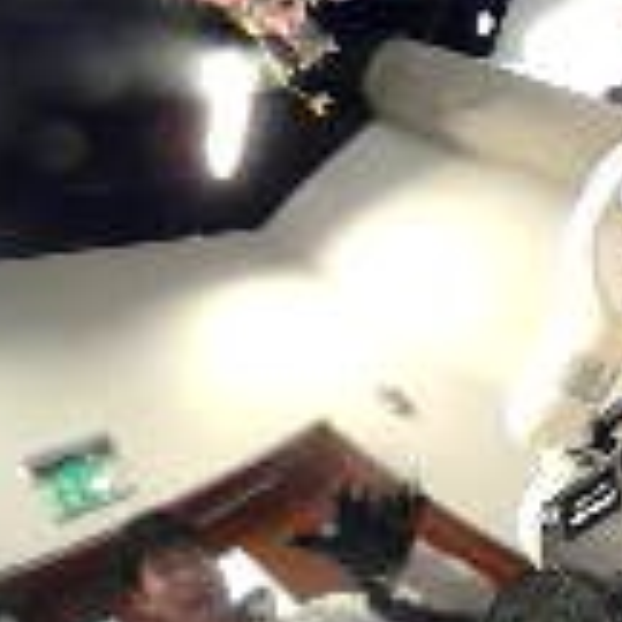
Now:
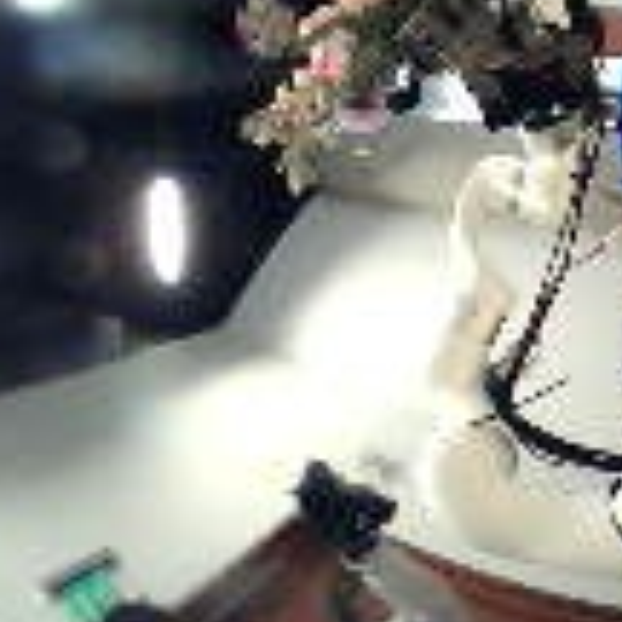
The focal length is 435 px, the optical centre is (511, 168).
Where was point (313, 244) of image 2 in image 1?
[366, 166]
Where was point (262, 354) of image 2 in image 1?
[295, 262]
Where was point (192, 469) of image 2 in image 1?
[208, 366]
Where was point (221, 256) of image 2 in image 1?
[272, 159]
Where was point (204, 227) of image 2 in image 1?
[261, 128]
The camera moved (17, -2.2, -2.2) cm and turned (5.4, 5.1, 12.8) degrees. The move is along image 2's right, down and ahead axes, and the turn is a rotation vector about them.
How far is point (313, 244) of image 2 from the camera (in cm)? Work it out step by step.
Same point in image 1: (366, 166)
Lens distortion: too large to triangulate
Depth ≈ 316.8 cm
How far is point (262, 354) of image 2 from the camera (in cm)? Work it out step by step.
Same point in image 1: (295, 262)
Lens distortion: too large to triangulate
Depth ≈ 235.9 cm
